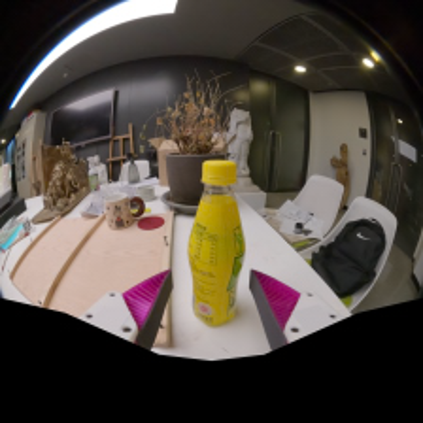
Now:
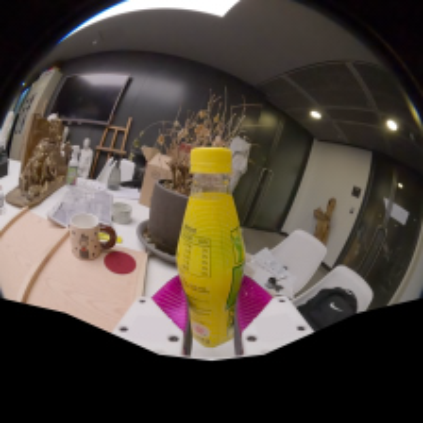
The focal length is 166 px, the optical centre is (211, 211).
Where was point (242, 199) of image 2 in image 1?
[259, 165]
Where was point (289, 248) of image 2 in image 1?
[310, 194]
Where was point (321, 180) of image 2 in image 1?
[328, 129]
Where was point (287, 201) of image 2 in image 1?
[303, 157]
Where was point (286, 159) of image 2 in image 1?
[288, 118]
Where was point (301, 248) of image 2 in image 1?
[320, 191]
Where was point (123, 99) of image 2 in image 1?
[117, 110]
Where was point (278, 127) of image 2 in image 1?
[271, 90]
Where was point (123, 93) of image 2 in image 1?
[115, 105]
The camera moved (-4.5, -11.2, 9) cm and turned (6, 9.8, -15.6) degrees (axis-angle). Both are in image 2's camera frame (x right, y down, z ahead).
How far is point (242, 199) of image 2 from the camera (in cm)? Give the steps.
Match in image 1: (259, 165)
Lens distortion: small
Without the rotation = (259, 165) rotated by (-6, -9.8, 15.6) degrees = (237, 194)
Disparity in x = 237 - 242 = -5 px, too small to triangulate
Estimated depth ~ 328.1 cm
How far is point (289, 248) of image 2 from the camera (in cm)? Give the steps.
Match in image 1: (310, 194)
Lens distortion: too large to triangulate
Estimated depth ~ 121.3 cm
